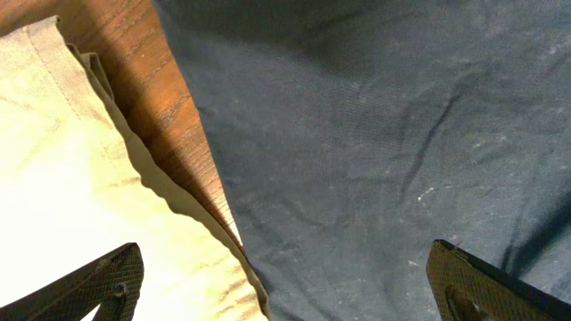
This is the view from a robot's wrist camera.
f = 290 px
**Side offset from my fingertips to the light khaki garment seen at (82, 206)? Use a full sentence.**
The left-right offset of the light khaki garment seen at (82, 206) with respect to the end effector is 14.9 cm left.

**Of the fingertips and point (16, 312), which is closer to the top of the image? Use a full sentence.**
The fingertips are nearer the top of the image than point (16, 312).

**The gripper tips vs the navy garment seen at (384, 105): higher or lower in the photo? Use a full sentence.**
The gripper tips are lower in the photo.

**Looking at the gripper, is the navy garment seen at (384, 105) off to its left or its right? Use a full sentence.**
In the photo, the navy garment seen at (384, 105) is found to the right of the gripper.

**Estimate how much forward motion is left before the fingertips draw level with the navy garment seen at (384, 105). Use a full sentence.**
Measured along the approach axis, the fingertips are short of the navy garment seen at (384, 105) by 9.6 cm.

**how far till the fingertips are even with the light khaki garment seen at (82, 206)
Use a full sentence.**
Projected onto the approach axis, the distance from the fingertips to the light khaki garment seen at (82, 206) comes to 10.5 cm.

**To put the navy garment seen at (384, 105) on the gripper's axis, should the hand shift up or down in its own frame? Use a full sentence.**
In the gripper's frame, pointing straight at the navy garment seen at (384, 105) requires the gripper to move up.

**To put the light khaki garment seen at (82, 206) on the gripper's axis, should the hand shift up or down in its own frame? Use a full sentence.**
In the gripper's own frame, the vertical direction toward the light khaki garment seen at (82, 206) is down.

